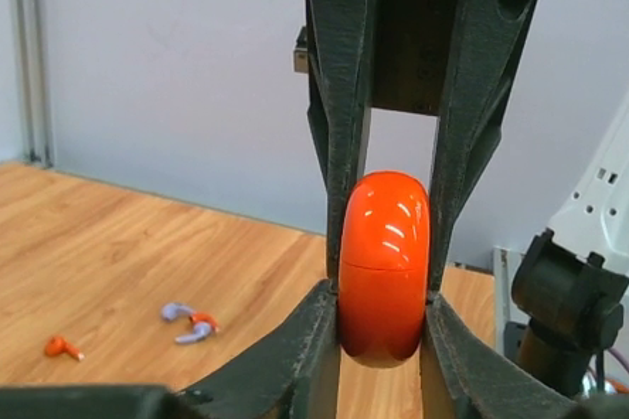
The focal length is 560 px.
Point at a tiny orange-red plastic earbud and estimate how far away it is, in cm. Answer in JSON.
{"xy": [384, 252], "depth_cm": 11.8}
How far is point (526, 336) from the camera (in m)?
0.506
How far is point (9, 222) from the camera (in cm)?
63.7
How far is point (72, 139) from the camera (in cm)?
87.2
